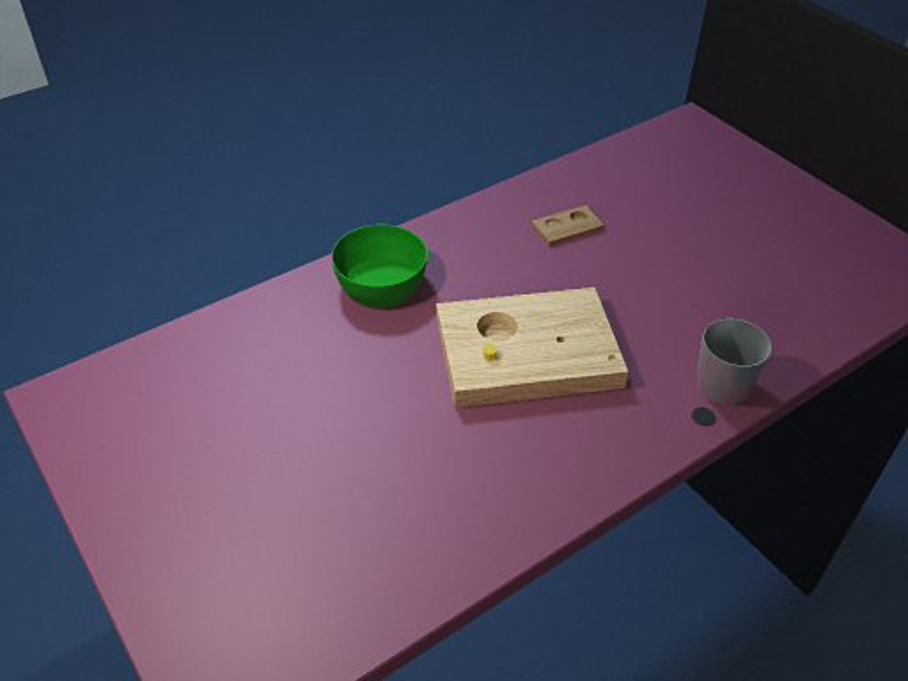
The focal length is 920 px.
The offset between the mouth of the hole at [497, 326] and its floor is 1.9 centimetres.
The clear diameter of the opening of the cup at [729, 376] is 7.1 centimetres.
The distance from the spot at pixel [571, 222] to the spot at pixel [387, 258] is 25.9 centimetres.
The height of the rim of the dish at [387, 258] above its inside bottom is 4.5 centimetres.
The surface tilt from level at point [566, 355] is 0 deg.
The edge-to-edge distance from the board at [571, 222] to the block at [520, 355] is 11.7 centimetres.
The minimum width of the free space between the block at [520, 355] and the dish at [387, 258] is 4.1 centimetres.
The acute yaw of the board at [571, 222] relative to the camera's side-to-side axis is 25 deg.
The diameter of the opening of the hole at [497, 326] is 4.8 centimetres.
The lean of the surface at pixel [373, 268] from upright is 89 deg.
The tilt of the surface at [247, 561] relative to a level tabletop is 0 deg.
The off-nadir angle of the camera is 44 deg.
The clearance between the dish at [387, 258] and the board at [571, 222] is 17.6 centimetres.
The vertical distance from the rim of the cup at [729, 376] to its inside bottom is 6.9 centimetres.
